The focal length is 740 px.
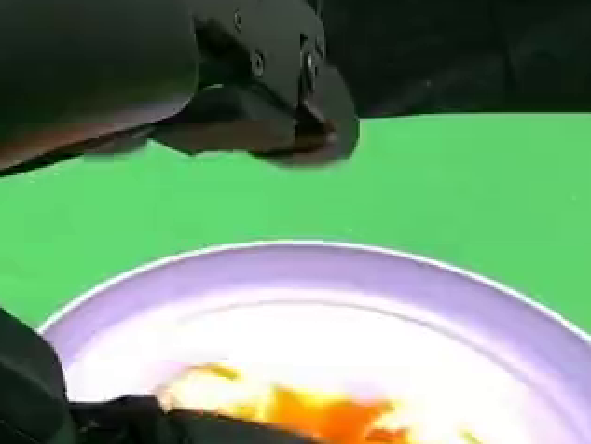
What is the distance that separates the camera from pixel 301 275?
0.296m

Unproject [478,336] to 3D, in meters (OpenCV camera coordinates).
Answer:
(0.065, 0.042, 0.269)

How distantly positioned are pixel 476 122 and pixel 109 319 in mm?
355

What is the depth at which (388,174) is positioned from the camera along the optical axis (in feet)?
1.454

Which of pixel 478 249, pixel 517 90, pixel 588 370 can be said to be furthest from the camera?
pixel 517 90

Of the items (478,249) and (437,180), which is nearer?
(478,249)

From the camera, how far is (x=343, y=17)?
2.891ft

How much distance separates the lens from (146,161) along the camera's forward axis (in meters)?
0.454

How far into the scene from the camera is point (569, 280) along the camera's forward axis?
13.20 inches

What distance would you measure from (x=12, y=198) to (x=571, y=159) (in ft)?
1.094

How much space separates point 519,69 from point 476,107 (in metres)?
0.062

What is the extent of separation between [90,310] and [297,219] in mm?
154

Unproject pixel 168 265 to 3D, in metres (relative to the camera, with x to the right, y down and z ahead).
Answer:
(-0.049, 0.017, 0.279)

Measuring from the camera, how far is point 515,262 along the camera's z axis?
0.349m

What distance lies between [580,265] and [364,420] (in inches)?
7.40

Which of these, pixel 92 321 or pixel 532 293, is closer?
pixel 92 321

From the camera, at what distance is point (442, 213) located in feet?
1.295

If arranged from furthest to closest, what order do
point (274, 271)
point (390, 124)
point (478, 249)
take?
point (390, 124) → point (478, 249) → point (274, 271)

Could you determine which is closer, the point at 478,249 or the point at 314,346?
the point at 314,346

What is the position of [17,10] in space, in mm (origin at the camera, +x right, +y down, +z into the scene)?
(-25, -19, 66)

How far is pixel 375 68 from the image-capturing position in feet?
2.978

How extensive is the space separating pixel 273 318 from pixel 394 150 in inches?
8.79

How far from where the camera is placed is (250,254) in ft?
0.963
